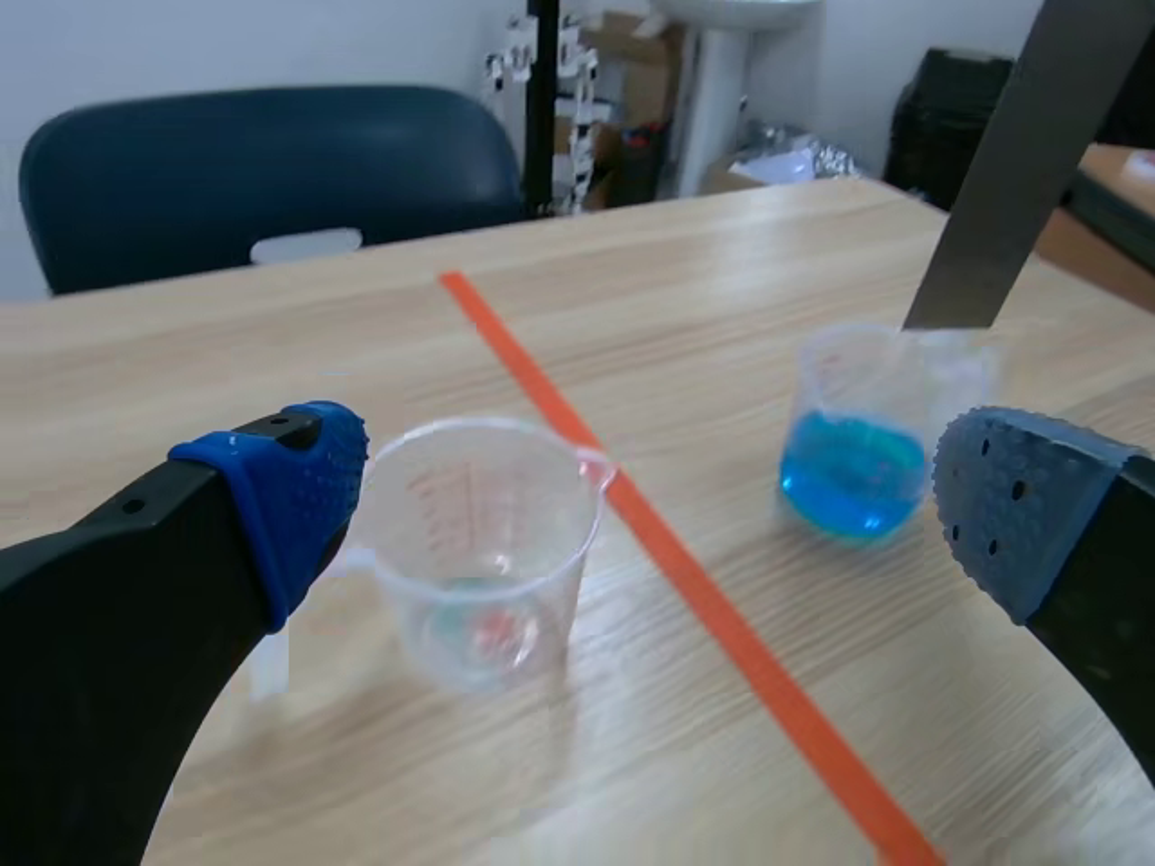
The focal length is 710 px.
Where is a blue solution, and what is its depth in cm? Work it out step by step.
Location: (852, 469)
Edges: (784, 456), (920, 498)
Span in pixels = sqrt((920 - 784)^2 + (498 - 456)^2) = 142 px
True span: about 7.3 cm
Distance = focal length * true span / span in pixels = 710 * 7.3 / 142 = 36.5 cm
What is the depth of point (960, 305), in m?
0.329
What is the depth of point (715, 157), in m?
2.547
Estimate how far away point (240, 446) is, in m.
0.087
